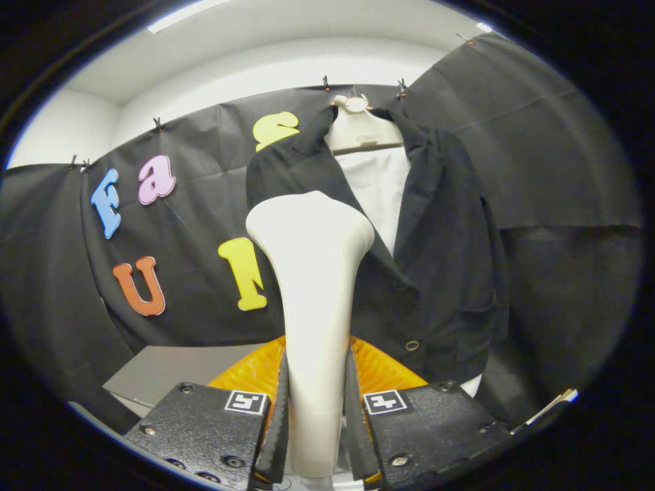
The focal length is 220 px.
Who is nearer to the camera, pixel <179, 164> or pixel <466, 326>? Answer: pixel <466, 326>
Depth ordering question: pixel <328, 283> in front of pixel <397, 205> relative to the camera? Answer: yes
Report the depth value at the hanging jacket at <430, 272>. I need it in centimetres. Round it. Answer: around 29 cm
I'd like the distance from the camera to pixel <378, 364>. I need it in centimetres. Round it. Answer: around 9 cm
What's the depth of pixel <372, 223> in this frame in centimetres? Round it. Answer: around 30 cm
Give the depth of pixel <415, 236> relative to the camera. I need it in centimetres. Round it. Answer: around 29 cm
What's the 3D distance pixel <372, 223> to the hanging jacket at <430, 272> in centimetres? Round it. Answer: around 12 cm
